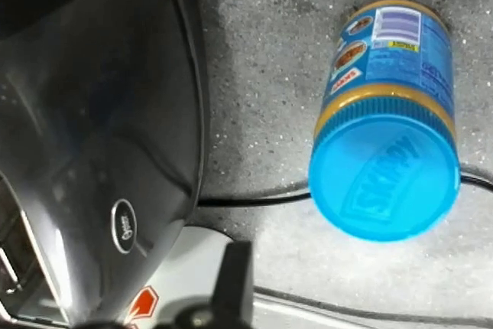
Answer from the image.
Does the blue lid have a width larger than 5 centimeters?
Answer:
yes
Give me the range from the camera to the blue lid.
Answer:
26.7 centimeters
